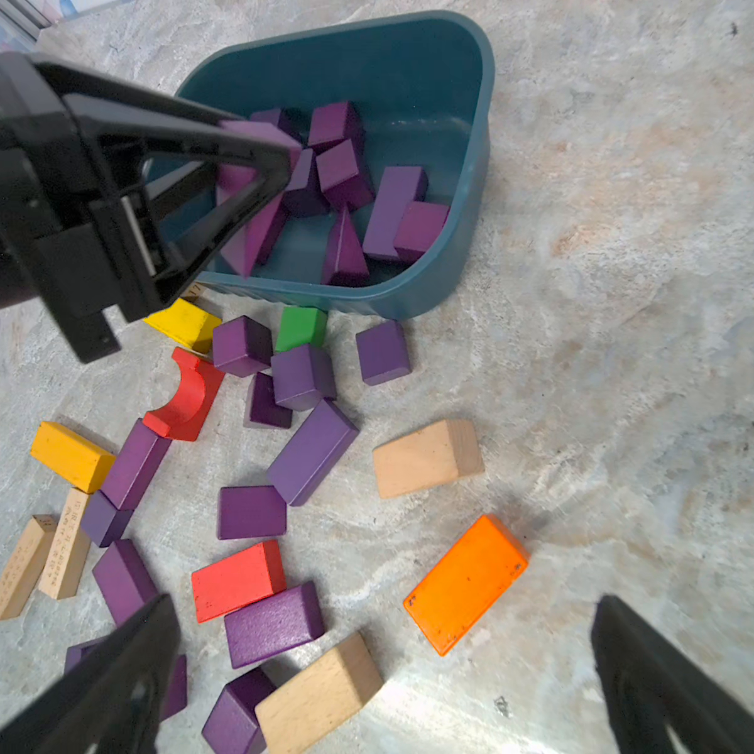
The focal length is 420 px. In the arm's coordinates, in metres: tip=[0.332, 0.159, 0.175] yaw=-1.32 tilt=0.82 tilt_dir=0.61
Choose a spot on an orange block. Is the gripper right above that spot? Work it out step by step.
Orange block: pixel (464, 585)
Where the gripper would land: (490, 561)
Error right in the image ≈ -0.013 m
Error up in the image ≈ -0.011 m
Image right, in the arm's axes = (cos(yaw), sin(yaw)) = (cos(-1.32), sin(-1.32)) = (0.248, -0.969)
Image up, in the arm's axes = (-sin(yaw), cos(yaw)) = (0.969, 0.248)
Move = error right × image right + error up × image up = -0.013 × (0.248, -0.969) + (-0.011) × (0.969, 0.248) = (-0.014, 0.010) m
New position = tip + move = (0.332, 0.159) + (-0.014, 0.010) = (0.318, 0.169) m
Length of the move = √((-0.014)² + 0.010²) = 0.017 m
Lined up (within 0.02 m)? 0.017 < 0.02, so yes
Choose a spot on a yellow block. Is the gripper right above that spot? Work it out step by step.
Yellow block: pixel (183, 324)
Where the gripper would land: (490, 561)
Error right in the image ≈ -0.232 m
Error up in the image ≈ 0.153 m
Image right, in the arm's axes = (cos(yaw), sin(yaw)) = (cos(-1.32), sin(-1.32)) = (0.248, -0.969)
Image up, in the arm's axes = (-sin(yaw), cos(yaw)) = (0.969, 0.248)
Move = error right × image right + error up × image up = -0.232 × (0.248, -0.969) + 0.153 × (0.969, 0.248) = (0.091, 0.263) m
New position = tip + move = (0.332, 0.159) + (0.091, 0.263) = (0.423, 0.422) m
Length of the move = √(0.091² + 0.263²) = 0.278 m
Lined up (within 0.02 m)? 0.278 ≥ 0.02, so no
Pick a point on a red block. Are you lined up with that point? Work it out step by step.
Red block: pixel (237, 582)
Where the gripper would land: (490, 561)
Error right in the image ≈ -0.164 m
Error up in the image ≈ -0.020 m
Image right, in the arm's axes = (cos(yaw), sin(yaw)) = (cos(-1.32), sin(-1.32)) = (0.248, -0.969)
Image up, in the arm's axes = (-sin(yaw), cos(yaw)) = (0.969, 0.248)
Move = error right × image right + error up × image up = -0.164 × (0.248, -0.969) + (-0.020) × (0.969, 0.248) = (-0.060, 0.154) m
New position = tip + move = (0.332, 0.159) + (-0.060, 0.154) = (0.272, 0.313) m
Length of the move = √((-0.060)² + 0.154²) = 0.165 m
Lined up (within 0.02 m)? 0.165 ≥ 0.02, so no
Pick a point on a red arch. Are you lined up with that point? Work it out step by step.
Red arch: pixel (186, 395)
Where the gripper would land: (490, 561)
Error right in the image ≈ -0.226 m
Error up in the image ≈ 0.101 m
Image right, in the arm's axes = (cos(yaw), sin(yaw)) = (cos(-1.32), sin(-1.32)) = (0.248, -0.969)
Image up, in the arm's axes = (-sin(yaw), cos(yaw)) = (0.969, 0.248)
Move = error right × image right + error up × image up = -0.226 × (0.248, -0.969) + 0.101 × (0.969, 0.248) = (0.042, 0.244) m
New position = tip + move = (0.332, 0.159) + (0.042, 0.244) = (0.374, 0.403) m
Length of the move = √(0.042² + 0.244²) = 0.248 m
Lined up (within 0.02 m)? 0.248 ≥ 0.02, so no
